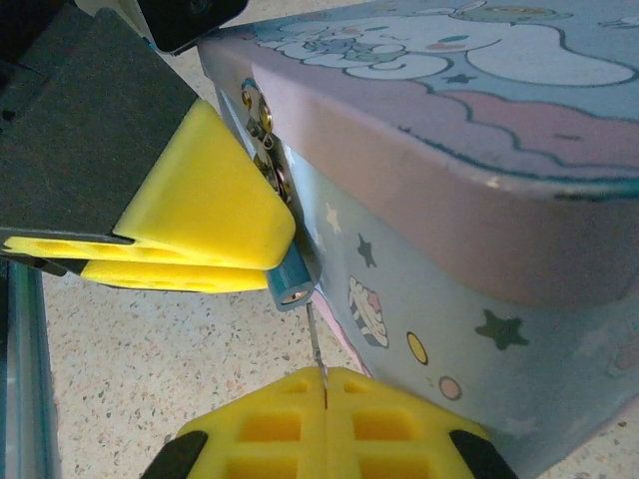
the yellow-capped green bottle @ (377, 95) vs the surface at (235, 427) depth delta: yellow-capped green bottle not found
Euclidean the surface at (144, 388)–the small metal hasp @ (258, 111): 18 cm
